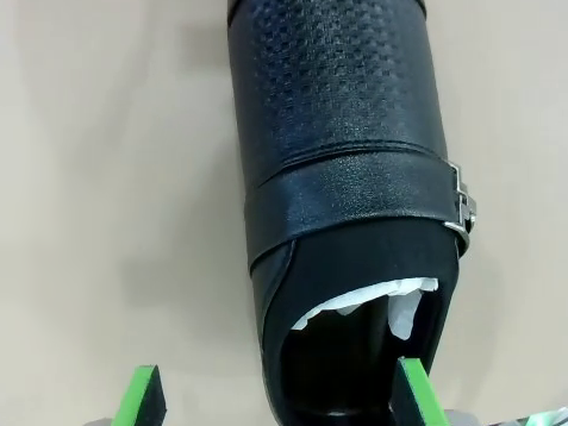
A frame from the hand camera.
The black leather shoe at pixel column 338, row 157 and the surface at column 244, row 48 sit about 59 millimeters from each other.
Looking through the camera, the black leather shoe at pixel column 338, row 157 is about 131 millimeters away.
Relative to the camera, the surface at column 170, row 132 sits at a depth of 197 millimeters.
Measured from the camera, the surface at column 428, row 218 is 129 millimeters away.
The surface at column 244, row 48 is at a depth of 153 millimeters.
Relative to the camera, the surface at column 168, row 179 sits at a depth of 204 millimeters.
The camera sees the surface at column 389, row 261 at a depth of 123 millimeters.
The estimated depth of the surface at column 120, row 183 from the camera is 201 millimeters.
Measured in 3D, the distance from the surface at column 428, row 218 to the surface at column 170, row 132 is 125 millimeters.
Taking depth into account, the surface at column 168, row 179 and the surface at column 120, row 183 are 24 millimeters apart.
